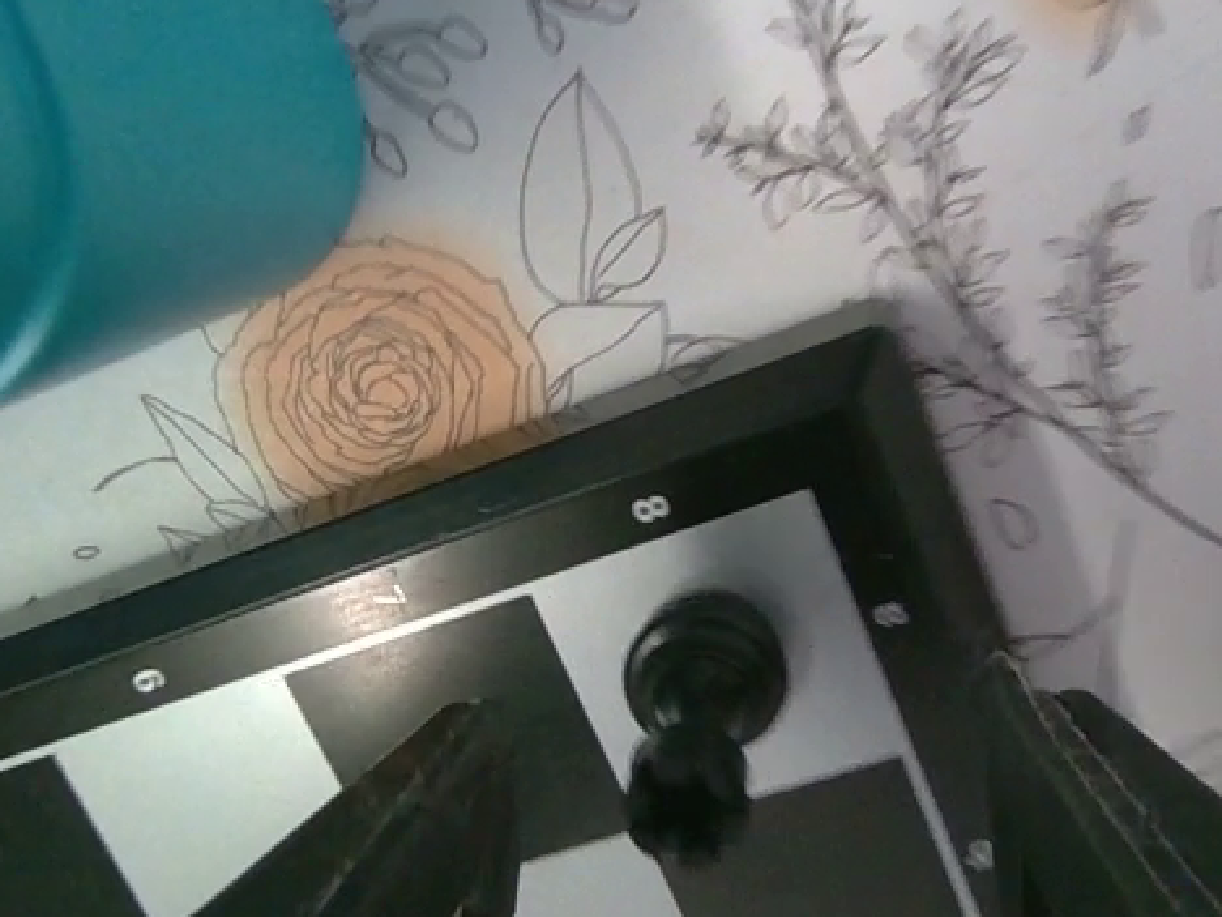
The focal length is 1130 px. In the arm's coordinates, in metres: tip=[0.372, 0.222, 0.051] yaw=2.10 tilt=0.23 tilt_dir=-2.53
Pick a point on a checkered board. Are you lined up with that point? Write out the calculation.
Checkered board: at (27, 829)
Spot straight below the gripper: (781, 635)
Error right in the picture: about -0.092 m
Error up in the picture: about -0.028 m
Picture right, in the arm's axes = (cos(yaw), sin(yaw)) = (cos(2.10), sin(2.10)) = (-0.505, 0.863)
Picture up, in the arm's axes = (-sin(yaw), cos(yaw)) = (-0.863, -0.505)
Move = error right * picture right + error up * picture up = -0.092 * (-0.505, 0.863) + (-0.028) * (-0.863, -0.505) = (0.071, -0.065) m
Goal = tip + move = (0.372, 0.222) + (0.071, -0.065) = (0.443, 0.157) m
Distance to move = sqrt(0.071^2 + (-0.065)^2) = 0.096 m
Lined up (within 0.02 m)? 0.096 >= 0.02, so no
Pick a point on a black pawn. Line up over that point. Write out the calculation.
Black pawn: at (703, 667)
Spot straight below the gripper: (781, 635)
Error right in the picture: about -0.008 m
Error up in the picture: about -0.001 m
Picture right, in the arm's axes = (cos(yaw), sin(yaw)) = (cos(2.10), sin(2.10)) = (-0.505, 0.863)
Picture up, in the arm's axes = (-sin(yaw), cos(yaw)) = (-0.863, -0.505)
Move = error right * picture right + error up * picture up = -0.008 * (-0.505, 0.863) + (-0.001) * (-0.863, -0.505) = (0.005, -0.006) m
Goal = tip + move = (0.372, 0.222) + (0.005, -0.006) = (0.377, 0.216) m
Distance to move = sqrt(0.005^2 + (-0.006)^2) = 0.008 m
Lined up before moving (within 0.02 m)? 0.008 < 0.02, so yes
